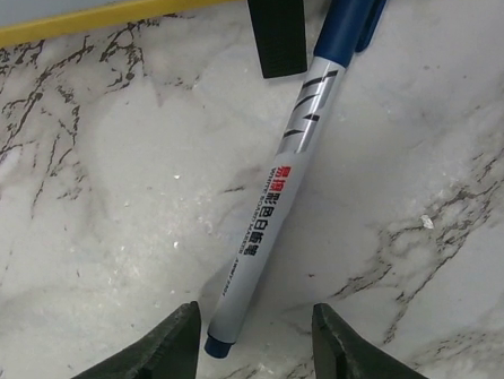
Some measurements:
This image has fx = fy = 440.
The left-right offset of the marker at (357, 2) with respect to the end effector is 1.2 in to the right.
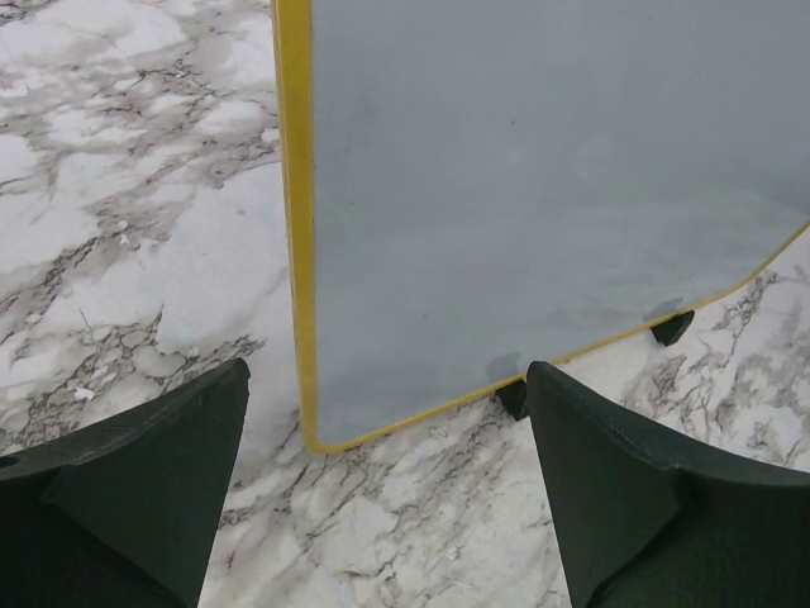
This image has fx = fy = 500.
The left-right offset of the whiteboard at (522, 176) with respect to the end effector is 1.6 in to the right.
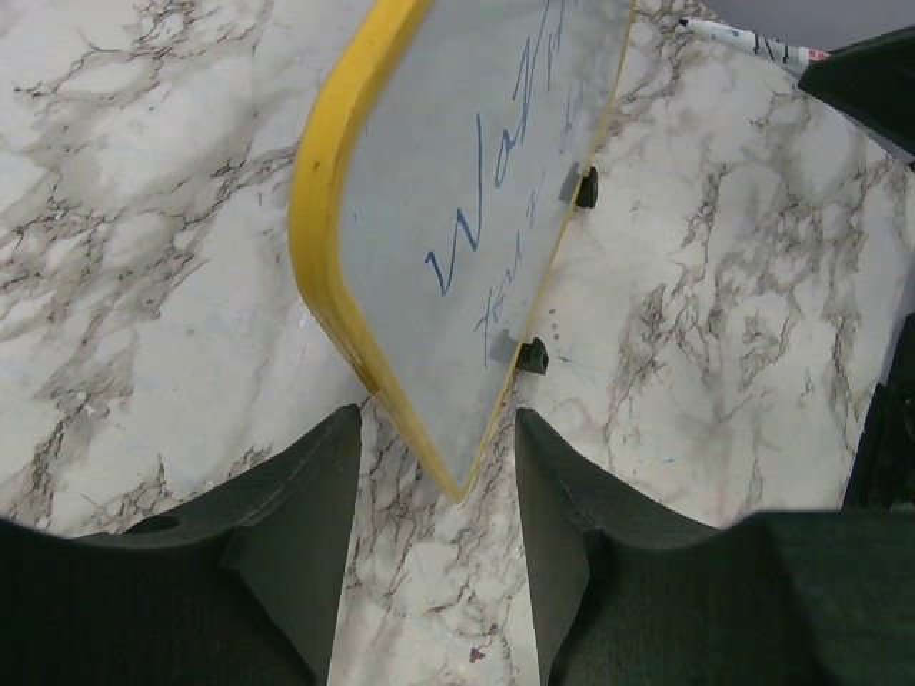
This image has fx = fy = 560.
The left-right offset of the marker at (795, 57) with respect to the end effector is 6.6 in to the right.
